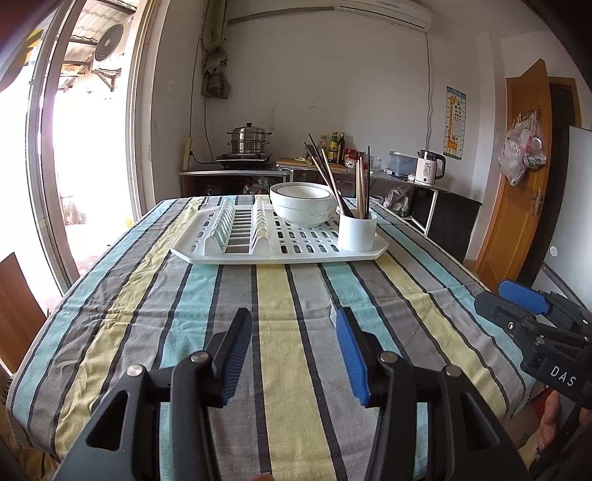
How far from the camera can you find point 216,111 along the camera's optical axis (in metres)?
1.50

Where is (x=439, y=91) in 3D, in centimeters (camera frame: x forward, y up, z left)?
(127.1, 141.6, -127.6)

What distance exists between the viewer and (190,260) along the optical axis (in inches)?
12.61

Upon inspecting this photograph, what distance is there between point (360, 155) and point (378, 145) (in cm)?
18.9

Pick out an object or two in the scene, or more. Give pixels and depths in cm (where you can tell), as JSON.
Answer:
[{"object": "white cup", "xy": [357, 231], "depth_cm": 37.2}, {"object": "wooden door", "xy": [515, 212]}, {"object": "white dish rack", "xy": [237, 255], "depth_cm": 35.3}, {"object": "striped table", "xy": [155, 315], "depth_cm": 23.4}]

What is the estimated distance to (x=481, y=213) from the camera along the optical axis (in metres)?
1.54

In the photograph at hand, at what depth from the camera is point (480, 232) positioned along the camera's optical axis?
5.307 ft

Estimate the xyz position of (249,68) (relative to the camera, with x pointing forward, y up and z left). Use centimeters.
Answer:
(133.9, 147.8, 34.4)

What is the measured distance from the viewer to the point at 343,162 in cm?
162.8

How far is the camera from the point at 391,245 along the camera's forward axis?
1.493 feet

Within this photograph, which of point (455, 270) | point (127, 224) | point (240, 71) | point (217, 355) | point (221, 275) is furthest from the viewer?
point (240, 71)

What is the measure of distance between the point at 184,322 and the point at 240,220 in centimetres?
31.6

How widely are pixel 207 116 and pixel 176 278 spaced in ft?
5.76

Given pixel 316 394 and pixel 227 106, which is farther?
pixel 227 106

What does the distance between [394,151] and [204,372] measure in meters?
1.95

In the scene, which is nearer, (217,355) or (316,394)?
(217,355)

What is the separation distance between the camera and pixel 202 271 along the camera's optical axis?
325 millimetres

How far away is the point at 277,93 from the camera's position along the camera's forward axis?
145.2 cm
